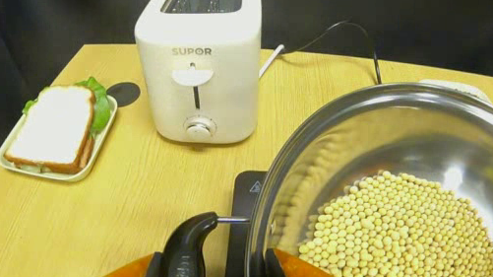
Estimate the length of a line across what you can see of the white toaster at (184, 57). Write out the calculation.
Physical span: about 10.6 cm
Edge pixels: (140, 57), (261, 57)
Span in pixels = 261 - 140 = 121 px
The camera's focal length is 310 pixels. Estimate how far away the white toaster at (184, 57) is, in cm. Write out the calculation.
Distance from the camera = focal length * physical span / span in pixels = 310 * 10.6 / 121 = 27.2 cm
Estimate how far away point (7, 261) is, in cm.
22.6
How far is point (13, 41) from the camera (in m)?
0.550
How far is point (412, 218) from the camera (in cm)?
21.3
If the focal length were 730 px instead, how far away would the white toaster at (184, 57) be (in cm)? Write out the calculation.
Distance from the camera = focal length * physical span / span in pixels = 730 * 10.6 / 121 = 64.0 cm
